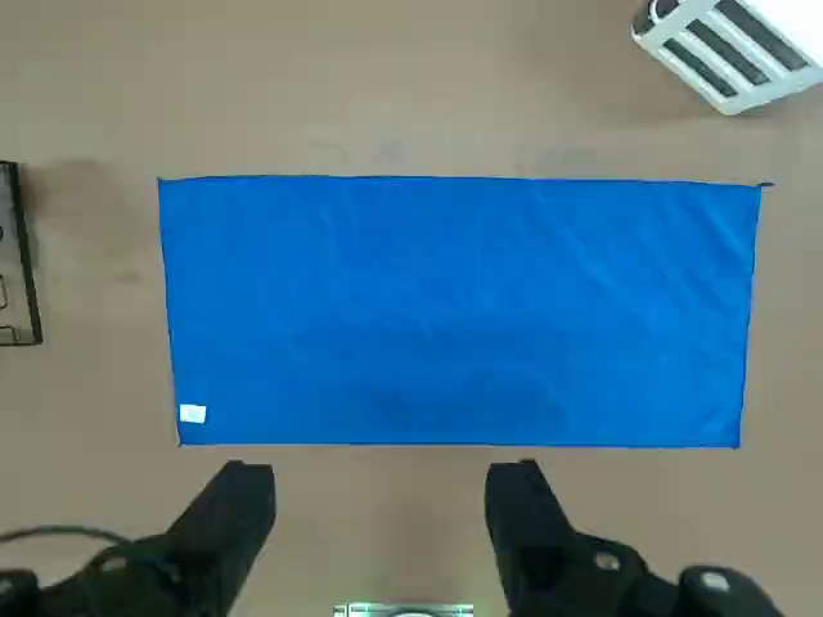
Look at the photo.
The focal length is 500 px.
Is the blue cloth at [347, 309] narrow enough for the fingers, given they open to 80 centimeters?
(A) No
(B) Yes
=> (B) Yes
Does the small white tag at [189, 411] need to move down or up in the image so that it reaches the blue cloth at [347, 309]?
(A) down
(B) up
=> (B) up
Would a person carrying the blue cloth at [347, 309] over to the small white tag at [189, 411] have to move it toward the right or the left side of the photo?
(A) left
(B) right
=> (A) left
